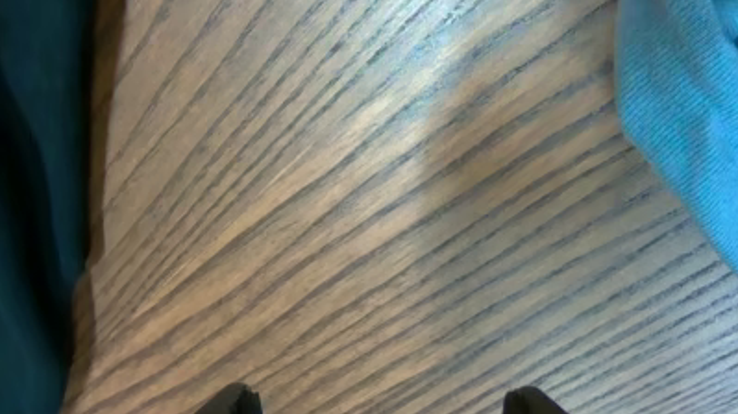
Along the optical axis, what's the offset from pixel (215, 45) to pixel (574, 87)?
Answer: -22 mm
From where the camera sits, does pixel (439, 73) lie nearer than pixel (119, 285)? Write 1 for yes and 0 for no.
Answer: 1
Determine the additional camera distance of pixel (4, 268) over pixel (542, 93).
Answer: 67 mm
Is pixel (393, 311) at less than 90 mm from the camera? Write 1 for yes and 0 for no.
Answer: 0
